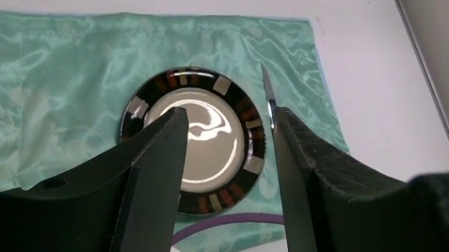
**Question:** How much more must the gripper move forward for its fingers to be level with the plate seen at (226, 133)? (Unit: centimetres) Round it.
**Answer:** About 21cm.

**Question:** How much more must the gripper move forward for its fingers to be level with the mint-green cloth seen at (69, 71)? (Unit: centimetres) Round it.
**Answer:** About 25cm.

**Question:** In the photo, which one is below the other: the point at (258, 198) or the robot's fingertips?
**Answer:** The point at (258, 198) appears below the robot's fingertips in the photo.

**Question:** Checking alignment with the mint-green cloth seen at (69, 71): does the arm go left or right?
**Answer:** The answer is left.

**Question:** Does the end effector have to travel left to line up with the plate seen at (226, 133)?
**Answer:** Yes

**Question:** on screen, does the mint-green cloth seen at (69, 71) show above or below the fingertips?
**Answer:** The mint-green cloth seen at (69, 71) appears above the fingertips in the photo.

